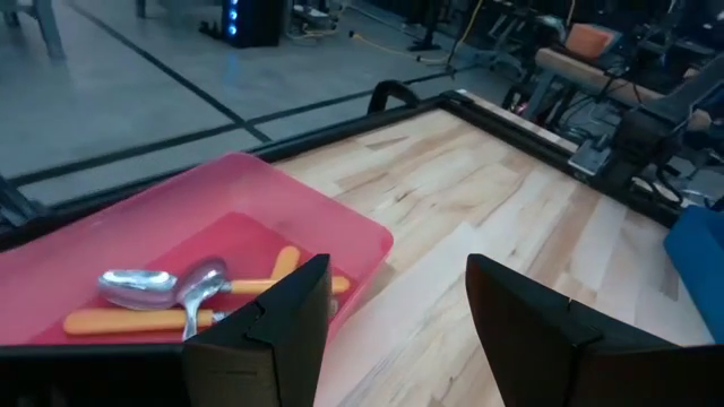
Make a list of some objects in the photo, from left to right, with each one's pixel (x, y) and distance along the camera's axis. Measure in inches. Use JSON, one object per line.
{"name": "spoon with orange handle", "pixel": [85, 321], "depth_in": 9.9}
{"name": "pink plastic bin", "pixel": [241, 209], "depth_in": 14.6}
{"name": "spoon with orange handle", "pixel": [287, 259], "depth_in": 13.0}
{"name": "orange container", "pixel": [587, 41], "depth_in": 80.3}
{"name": "blue plastic bin", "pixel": [695, 245], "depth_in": 19.8}

